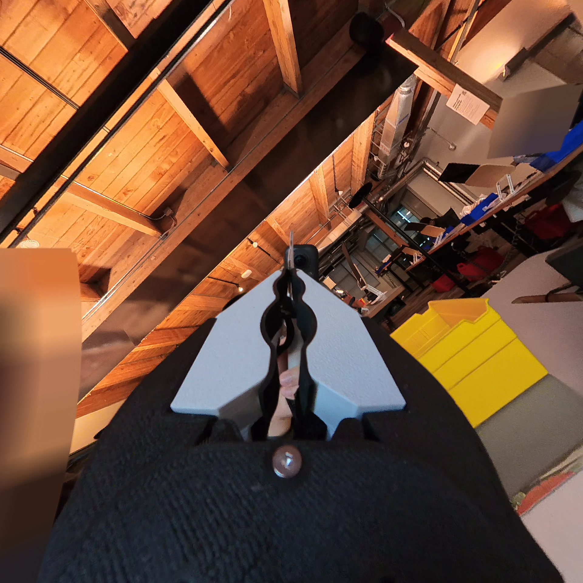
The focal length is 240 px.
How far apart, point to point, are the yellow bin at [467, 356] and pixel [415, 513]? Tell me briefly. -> Approximately 0.30 m.
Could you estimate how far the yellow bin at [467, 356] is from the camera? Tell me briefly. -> Close to 0.28 m.
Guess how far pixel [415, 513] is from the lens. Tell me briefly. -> Roughly 0.04 m.
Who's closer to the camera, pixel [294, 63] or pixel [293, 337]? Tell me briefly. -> That's pixel [293, 337].
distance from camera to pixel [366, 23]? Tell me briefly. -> Close to 2.60 m.
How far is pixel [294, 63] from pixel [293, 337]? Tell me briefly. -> About 3.41 m.
